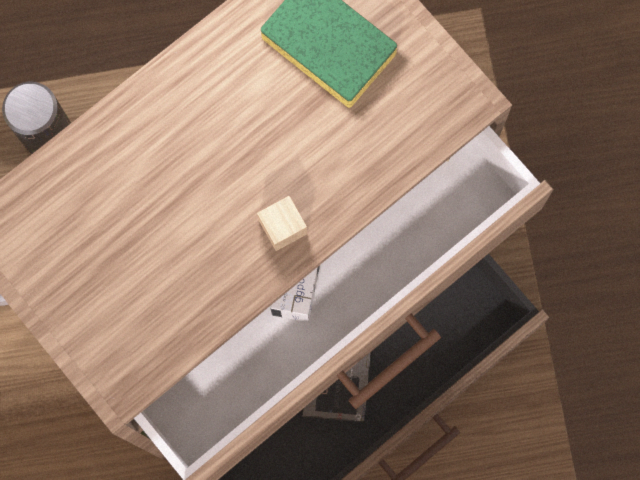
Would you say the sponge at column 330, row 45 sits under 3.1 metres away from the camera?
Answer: Yes
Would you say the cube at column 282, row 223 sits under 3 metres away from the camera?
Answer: Yes
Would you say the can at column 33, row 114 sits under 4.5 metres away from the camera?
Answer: Yes
